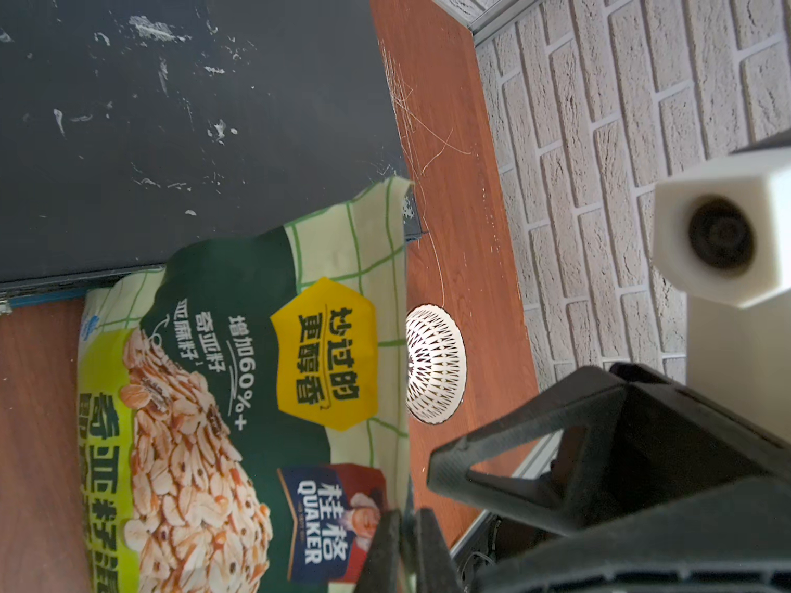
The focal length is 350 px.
the white lattice bowl at pixel (436, 354) along-axis offset from the jaw tips ... 27.7 cm.
end effector lateral offset to the white lattice bowl at pixel (436, 354) ... Right 3.0 cm.
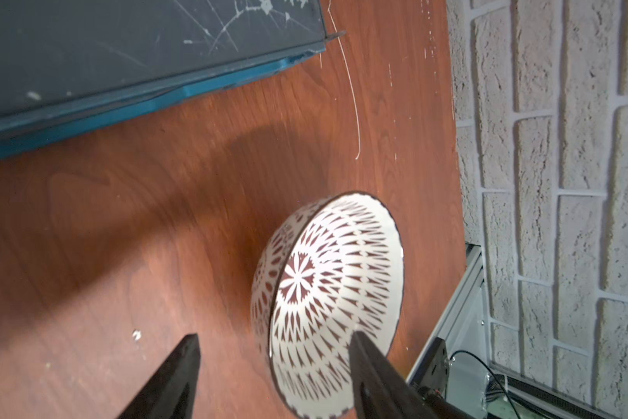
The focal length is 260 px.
the white lattice bowl at pixel (327, 287) along-axis offset from the jaw tips ... 7.6 cm.
end effector lateral offset to the white lattice bowl at pixel (327, 287) ... Right 3.6 cm.
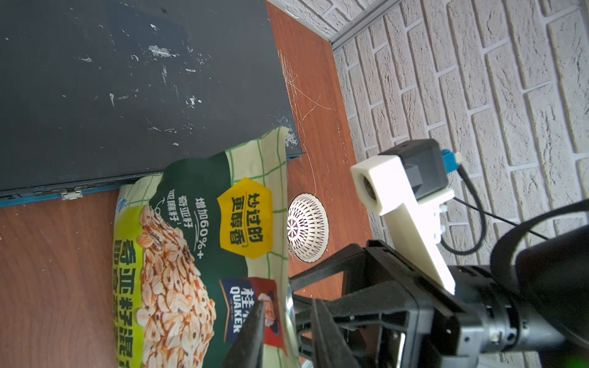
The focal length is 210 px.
the white lattice bowl at pixel (307, 225) along-axis offset from the jaw tips ... 26.9 cm.
end effector lateral offset to the white lattice bowl at pixel (307, 225) ... Right 3.5 cm.
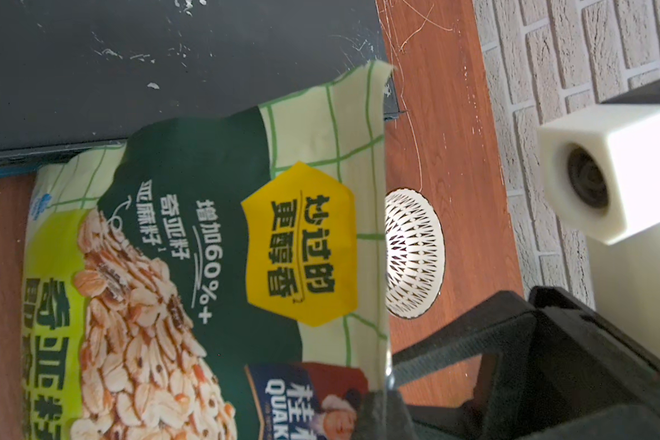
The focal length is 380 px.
the white lattice bowl at pixel (413, 236) along-axis offset from the jaw tips ... 26.9 cm.
end effector lateral offset to the white lattice bowl at pixel (413, 236) ... Right 3.0 cm.
